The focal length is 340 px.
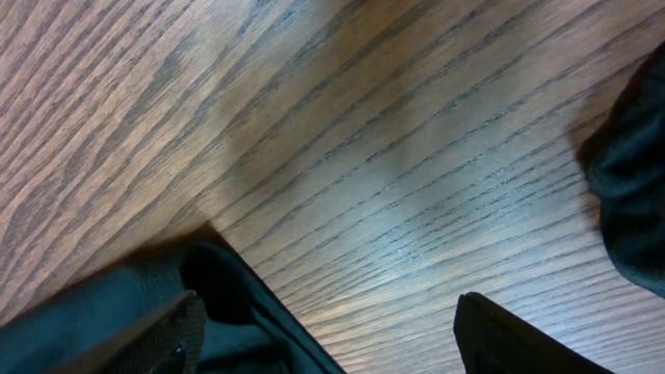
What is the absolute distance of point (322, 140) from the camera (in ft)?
0.386

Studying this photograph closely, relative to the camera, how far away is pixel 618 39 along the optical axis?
0.305 feet

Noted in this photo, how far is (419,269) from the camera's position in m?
0.145

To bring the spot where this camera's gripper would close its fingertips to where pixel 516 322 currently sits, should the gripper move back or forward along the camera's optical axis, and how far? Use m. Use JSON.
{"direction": "back", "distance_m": 0.024}

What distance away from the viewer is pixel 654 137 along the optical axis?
0.092 m

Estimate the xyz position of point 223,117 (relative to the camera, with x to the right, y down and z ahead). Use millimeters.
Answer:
(-37, -23, 117)

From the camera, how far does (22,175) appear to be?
139 mm

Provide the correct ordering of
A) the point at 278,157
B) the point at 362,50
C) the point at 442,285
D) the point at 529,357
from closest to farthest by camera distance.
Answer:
the point at 529,357
the point at 362,50
the point at 278,157
the point at 442,285

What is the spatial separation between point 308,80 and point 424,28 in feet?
0.123

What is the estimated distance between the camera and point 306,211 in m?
0.135

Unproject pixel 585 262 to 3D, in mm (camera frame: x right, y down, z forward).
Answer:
(103, 31, 134)

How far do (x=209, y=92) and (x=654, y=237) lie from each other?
0.149 meters

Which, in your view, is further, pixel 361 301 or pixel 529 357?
pixel 361 301

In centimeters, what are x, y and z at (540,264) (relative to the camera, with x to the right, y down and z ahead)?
(8.6, 3.2, 13.7)

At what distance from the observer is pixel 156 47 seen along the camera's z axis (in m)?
0.106

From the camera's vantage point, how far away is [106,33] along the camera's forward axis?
105 millimetres

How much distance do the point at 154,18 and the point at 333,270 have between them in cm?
11.5

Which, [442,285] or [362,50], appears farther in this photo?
[442,285]

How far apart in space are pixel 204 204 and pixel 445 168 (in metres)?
0.095

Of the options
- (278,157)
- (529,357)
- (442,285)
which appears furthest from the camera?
(442,285)

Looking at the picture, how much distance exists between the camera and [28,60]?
0.371 ft

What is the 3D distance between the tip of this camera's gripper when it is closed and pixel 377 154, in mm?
54

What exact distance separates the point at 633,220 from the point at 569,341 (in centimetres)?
8.3

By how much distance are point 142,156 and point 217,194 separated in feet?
0.103

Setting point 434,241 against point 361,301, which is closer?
point 434,241

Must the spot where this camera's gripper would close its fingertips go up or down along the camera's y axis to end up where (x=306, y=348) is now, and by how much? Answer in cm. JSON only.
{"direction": "down", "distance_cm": 5.1}

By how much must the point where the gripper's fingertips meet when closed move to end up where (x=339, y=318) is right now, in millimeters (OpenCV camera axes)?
(5, 31, 72)
